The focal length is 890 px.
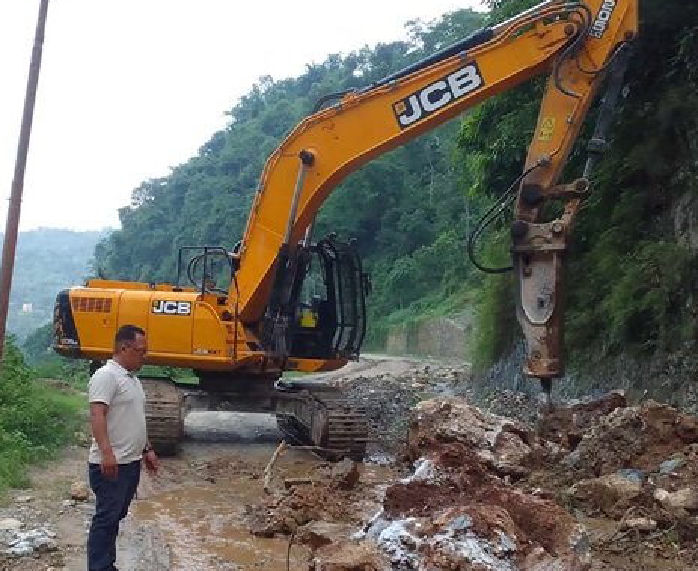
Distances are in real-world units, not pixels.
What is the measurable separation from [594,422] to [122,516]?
5.44 meters

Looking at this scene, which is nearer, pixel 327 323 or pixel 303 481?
pixel 303 481

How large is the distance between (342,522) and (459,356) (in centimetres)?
2661

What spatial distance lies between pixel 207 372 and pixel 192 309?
867 mm

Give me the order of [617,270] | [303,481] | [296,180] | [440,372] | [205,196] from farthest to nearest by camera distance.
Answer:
[205,196] → [440,372] → [617,270] → [296,180] → [303,481]

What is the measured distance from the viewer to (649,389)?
10279 millimetres

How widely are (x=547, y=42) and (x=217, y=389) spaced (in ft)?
16.9

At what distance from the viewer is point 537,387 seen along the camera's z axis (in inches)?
542

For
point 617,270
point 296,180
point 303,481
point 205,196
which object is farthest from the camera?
point 205,196

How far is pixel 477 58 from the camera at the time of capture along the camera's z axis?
348 inches

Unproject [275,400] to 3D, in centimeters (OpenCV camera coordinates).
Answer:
(-84, 131, 1019)

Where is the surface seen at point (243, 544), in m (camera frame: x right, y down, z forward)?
(-0.73, 1.80, 6.16)

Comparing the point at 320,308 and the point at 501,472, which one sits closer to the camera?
the point at 501,472

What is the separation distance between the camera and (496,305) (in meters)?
16.1

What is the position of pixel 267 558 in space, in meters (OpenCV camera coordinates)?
(-0.53, 1.78, 5.80)

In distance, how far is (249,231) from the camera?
9743 millimetres

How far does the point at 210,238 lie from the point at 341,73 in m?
18.8

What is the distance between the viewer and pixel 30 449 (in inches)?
342

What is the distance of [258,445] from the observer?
1077 centimetres

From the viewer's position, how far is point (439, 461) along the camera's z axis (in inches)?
202

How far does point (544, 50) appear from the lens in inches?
341

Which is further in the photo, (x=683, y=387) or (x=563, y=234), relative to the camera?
(x=683, y=387)

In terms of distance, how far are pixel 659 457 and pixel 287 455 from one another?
4.19m
